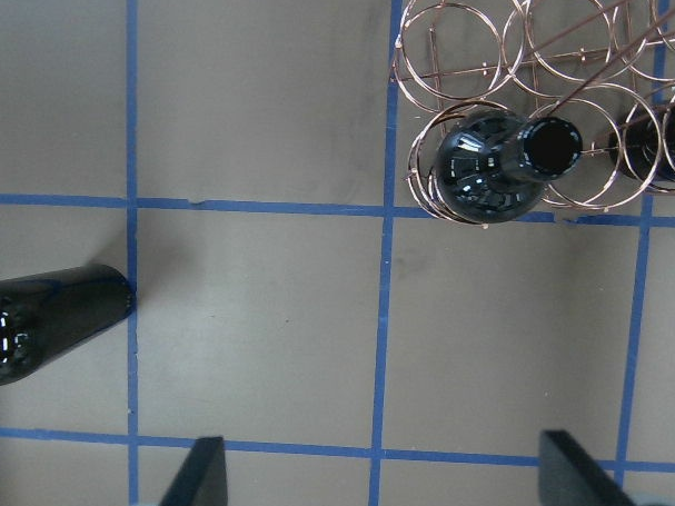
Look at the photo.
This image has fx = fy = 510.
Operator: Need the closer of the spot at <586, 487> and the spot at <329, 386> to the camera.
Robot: the spot at <586, 487>
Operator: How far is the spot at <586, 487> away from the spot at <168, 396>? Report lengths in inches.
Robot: 18.2 in
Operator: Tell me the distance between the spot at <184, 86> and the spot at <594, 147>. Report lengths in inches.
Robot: 15.0 in
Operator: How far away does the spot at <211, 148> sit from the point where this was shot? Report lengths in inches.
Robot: 19.0 in
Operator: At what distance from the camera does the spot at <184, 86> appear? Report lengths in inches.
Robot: 18.8 in
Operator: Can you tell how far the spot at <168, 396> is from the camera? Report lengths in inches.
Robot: 20.1 in
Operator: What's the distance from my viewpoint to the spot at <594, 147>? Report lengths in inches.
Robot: 18.2 in
